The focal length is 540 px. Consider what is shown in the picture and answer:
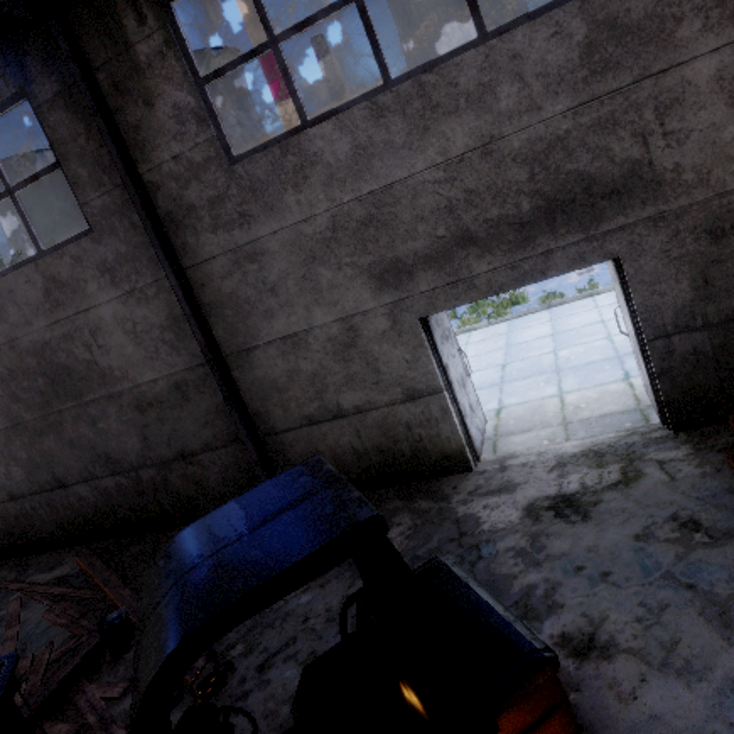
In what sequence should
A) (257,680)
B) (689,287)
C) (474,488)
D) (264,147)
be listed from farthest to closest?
1. (474,488)
2. (264,147)
3. (689,287)
4. (257,680)

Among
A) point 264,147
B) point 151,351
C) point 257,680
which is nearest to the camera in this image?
point 257,680

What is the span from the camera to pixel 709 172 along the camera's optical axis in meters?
5.29

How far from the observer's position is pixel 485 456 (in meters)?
7.75

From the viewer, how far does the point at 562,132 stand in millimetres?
5497

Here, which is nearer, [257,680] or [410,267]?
[257,680]

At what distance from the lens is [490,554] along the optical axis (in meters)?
5.70

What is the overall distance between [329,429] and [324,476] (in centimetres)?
461

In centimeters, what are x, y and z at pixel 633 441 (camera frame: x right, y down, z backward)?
(318, 86, -654)

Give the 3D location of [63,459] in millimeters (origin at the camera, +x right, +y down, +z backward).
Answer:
(-5218, 1557, -9431)

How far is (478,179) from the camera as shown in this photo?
19.4ft

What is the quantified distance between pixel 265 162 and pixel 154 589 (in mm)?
5158

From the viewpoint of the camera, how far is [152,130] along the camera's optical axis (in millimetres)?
6742

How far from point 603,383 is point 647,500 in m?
3.19

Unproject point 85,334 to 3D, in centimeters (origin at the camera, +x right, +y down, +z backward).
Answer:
(-434, -52, -829)

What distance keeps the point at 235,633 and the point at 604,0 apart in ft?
24.7

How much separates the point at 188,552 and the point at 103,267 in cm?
611

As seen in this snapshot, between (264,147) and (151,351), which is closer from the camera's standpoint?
(264,147)

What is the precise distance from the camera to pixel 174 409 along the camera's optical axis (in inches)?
328

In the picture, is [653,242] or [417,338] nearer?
[653,242]

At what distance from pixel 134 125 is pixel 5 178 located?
2.48m

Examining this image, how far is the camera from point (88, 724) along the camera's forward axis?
5.58m

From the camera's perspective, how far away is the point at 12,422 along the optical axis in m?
9.45
